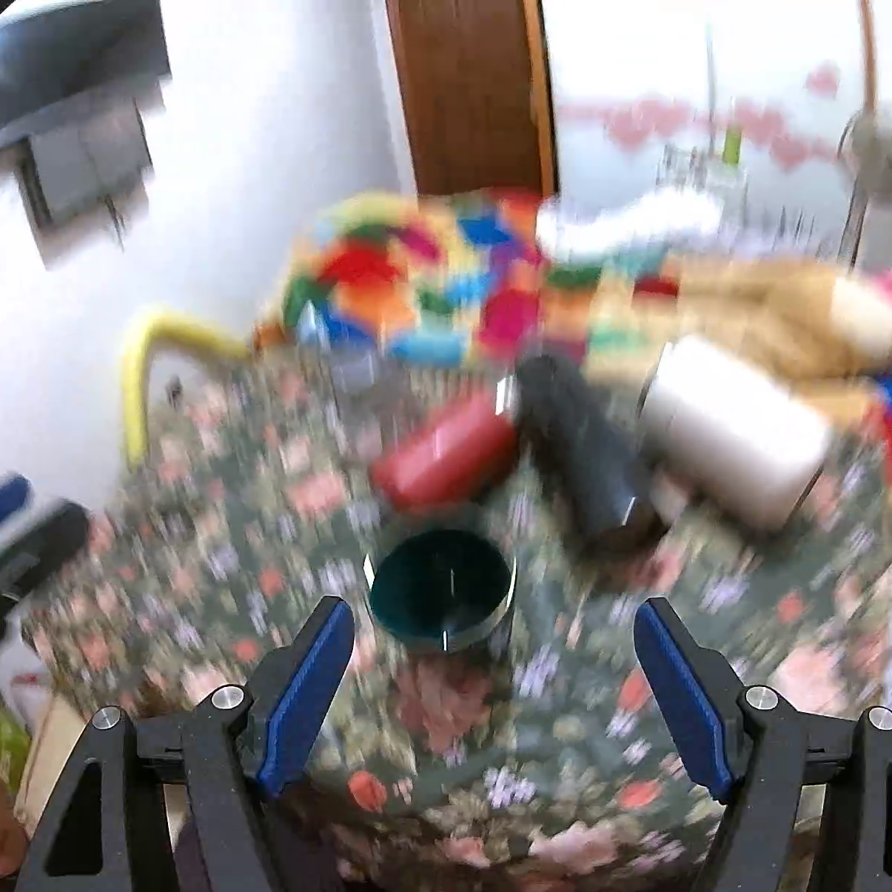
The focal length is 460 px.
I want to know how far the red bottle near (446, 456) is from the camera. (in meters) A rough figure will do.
It's about 0.31 m away.
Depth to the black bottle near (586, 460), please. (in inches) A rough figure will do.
11 in.
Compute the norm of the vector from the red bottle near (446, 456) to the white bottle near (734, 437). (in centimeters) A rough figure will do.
About 19 cm, straight-line.
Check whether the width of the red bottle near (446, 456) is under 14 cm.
yes
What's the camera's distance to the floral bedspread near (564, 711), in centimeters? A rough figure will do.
24 cm, roughly.
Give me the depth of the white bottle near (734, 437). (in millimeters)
It's about 269 mm away.
